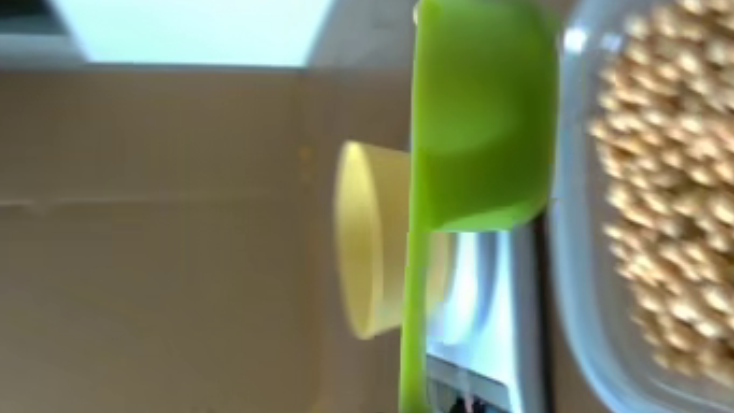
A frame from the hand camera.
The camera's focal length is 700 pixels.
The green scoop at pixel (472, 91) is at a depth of 11.5 cm.
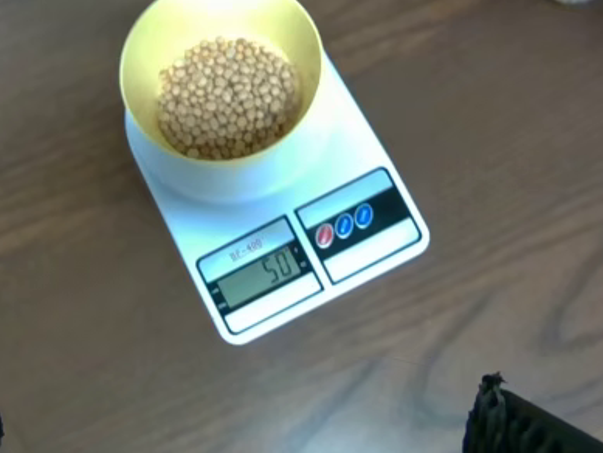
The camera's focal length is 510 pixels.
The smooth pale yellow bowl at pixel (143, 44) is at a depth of 30.1 cm.
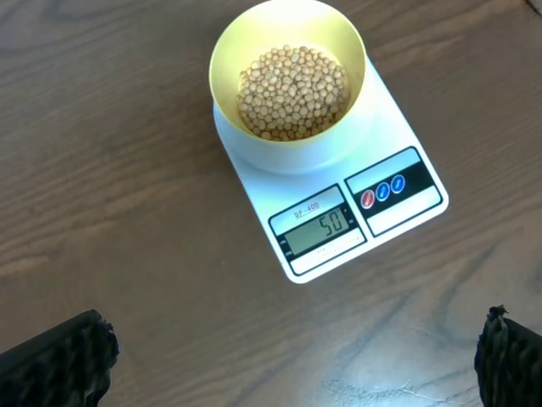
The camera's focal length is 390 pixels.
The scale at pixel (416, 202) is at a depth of 31.9 cm.
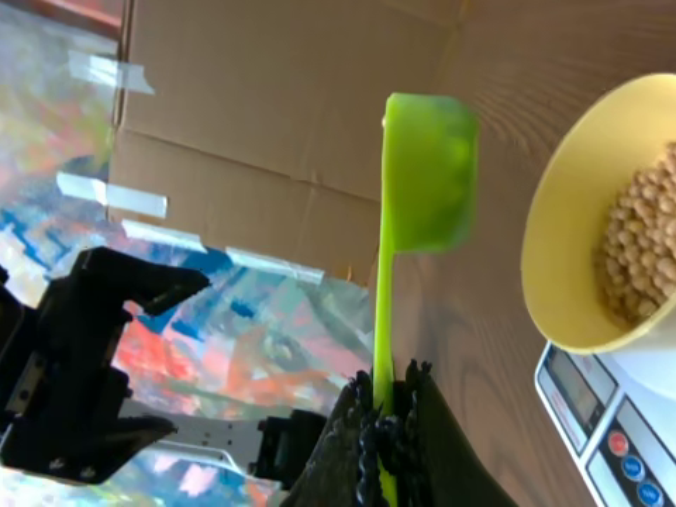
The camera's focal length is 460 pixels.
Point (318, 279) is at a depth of 110.7 cm.
